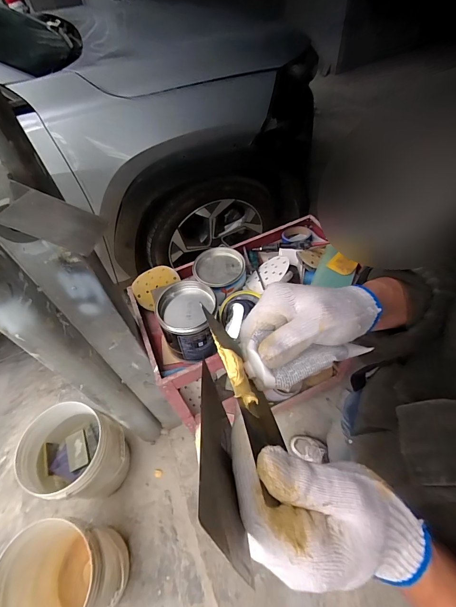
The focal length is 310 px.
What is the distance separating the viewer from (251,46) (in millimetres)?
1191

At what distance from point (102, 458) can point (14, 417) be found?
26.16 inches

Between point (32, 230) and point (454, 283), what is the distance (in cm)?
54.0

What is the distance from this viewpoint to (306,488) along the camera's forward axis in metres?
0.187

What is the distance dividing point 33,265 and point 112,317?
0.207m

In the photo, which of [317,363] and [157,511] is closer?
[317,363]

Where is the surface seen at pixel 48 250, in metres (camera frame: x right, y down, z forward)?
(-0.301, -0.090, 0.503)

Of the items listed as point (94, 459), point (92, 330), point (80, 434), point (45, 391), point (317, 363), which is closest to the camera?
point (317, 363)

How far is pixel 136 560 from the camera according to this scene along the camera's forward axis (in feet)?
3.834

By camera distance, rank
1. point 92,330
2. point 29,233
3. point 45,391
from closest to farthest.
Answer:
point 29,233, point 92,330, point 45,391

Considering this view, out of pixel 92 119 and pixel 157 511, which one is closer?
pixel 92 119

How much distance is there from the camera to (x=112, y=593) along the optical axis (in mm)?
1002

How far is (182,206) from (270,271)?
23.87 inches

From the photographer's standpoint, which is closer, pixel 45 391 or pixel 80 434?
pixel 80 434

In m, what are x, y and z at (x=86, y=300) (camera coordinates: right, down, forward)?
(-0.288, -0.009, 0.620)

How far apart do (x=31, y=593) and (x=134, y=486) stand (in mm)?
428

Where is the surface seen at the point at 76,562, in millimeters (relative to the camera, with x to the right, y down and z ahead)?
(-562, 948, 1175)

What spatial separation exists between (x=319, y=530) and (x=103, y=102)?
4.025 feet

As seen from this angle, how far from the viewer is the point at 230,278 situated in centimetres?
88.0

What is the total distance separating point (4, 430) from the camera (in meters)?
1.435

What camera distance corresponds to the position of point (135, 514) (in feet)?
4.116

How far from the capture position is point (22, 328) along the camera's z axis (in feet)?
1.980

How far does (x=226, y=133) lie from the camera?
113.9 cm
